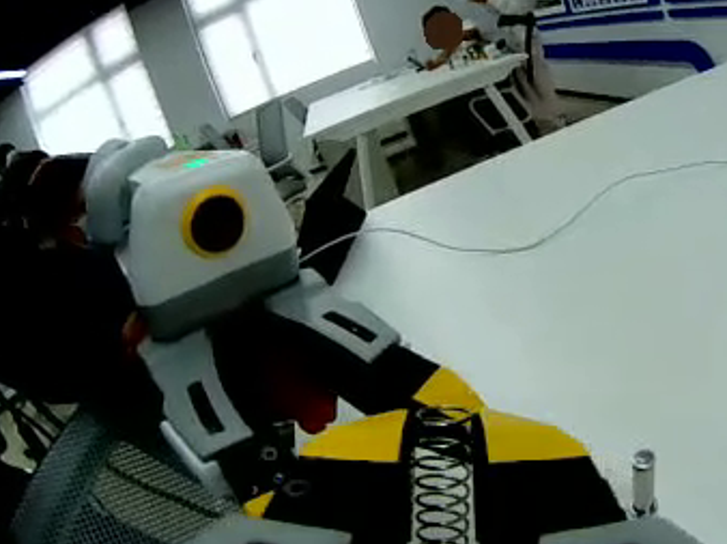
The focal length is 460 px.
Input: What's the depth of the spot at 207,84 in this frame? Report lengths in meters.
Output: approximately 4.255 meters
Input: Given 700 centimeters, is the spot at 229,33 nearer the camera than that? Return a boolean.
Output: true
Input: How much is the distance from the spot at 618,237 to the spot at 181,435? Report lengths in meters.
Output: approximately 0.438 meters
